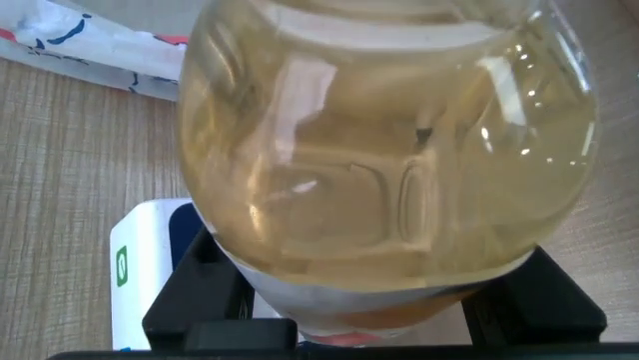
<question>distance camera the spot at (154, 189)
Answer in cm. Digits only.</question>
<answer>20</answer>
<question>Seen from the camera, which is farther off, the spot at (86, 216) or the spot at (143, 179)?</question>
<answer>spot at (143, 179)</answer>
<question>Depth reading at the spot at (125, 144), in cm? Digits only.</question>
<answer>20</answer>
